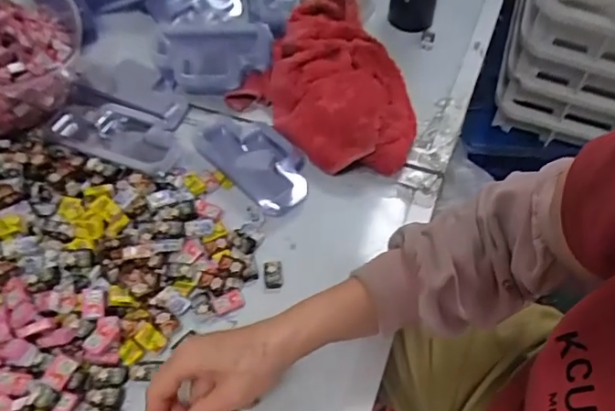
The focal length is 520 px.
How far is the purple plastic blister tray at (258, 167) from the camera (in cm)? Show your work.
Edge pixels: (212, 122), (301, 203)
Physical size: about 13.0 cm
Size in pixels = sqrt((301 - 212)^2 + (203 - 122)^2) = 120 px
Depth = focal length * physical size / size in pixels = 520 * 13.0 / 120 = 56.3 cm
